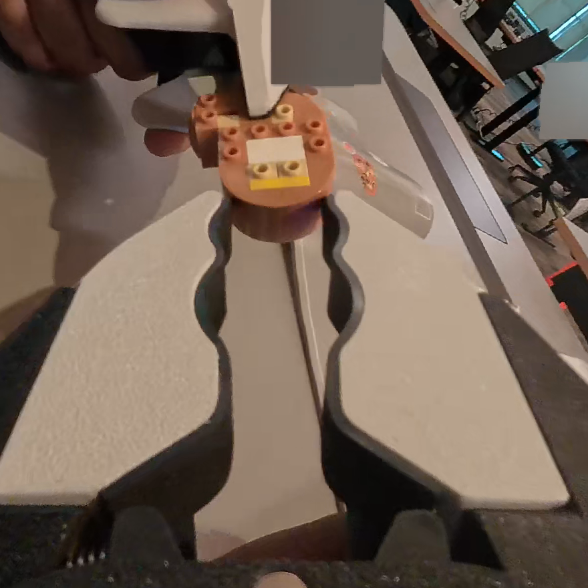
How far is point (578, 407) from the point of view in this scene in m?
0.08

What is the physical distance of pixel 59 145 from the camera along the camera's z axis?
223mm

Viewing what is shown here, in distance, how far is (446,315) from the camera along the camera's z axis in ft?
0.30

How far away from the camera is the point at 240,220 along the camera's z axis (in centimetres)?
14.3

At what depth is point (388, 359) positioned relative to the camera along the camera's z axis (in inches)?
3.27

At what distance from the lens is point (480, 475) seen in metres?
0.07

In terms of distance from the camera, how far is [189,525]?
18.5cm
